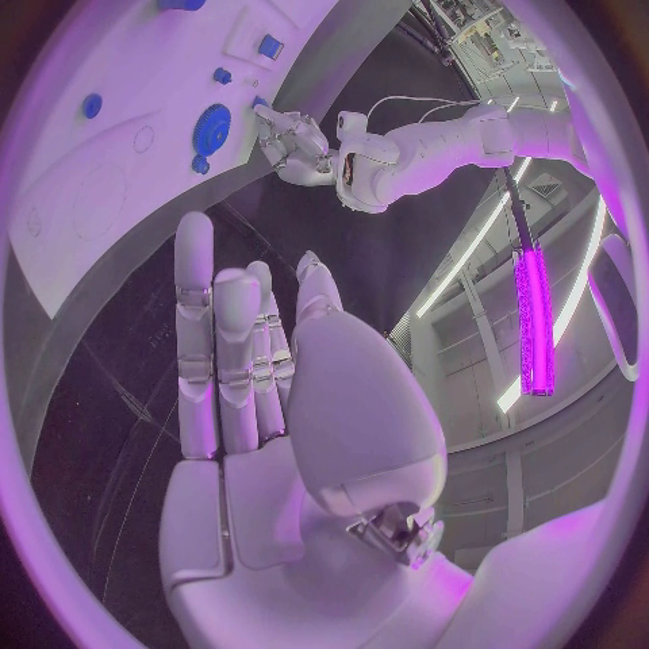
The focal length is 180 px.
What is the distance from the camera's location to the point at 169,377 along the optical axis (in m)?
0.532

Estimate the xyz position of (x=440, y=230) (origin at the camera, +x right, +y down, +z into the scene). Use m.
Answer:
(0.855, -0.528, 1.051)

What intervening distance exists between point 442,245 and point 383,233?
1.634 ft

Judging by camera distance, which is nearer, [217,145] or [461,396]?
[217,145]

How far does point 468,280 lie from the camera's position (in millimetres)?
2175

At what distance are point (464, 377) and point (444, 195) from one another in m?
2.330

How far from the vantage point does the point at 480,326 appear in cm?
184.2

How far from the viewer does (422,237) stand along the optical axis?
107.8 cm

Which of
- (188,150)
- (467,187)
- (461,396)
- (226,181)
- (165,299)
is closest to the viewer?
(188,150)

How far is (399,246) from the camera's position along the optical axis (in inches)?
43.80

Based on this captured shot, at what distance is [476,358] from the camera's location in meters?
2.158

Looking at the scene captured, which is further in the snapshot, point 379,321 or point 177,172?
point 379,321

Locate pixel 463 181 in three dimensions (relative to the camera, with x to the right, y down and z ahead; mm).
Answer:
(996, -786, 871)

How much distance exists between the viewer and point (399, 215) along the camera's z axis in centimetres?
100.6

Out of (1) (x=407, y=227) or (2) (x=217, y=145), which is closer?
(2) (x=217, y=145)

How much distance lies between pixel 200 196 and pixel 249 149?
0.131 meters

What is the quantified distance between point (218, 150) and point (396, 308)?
1.406 meters

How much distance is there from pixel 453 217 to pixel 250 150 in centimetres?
134.5

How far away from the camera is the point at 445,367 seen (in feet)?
8.196

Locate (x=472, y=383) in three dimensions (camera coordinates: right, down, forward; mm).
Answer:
(2284, 703, 2078)

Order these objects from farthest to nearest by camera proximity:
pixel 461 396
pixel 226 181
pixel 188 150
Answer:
pixel 461 396 > pixel 226 181 > pixel 188 150

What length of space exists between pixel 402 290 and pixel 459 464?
1570 mm

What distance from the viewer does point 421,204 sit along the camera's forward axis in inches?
38.09
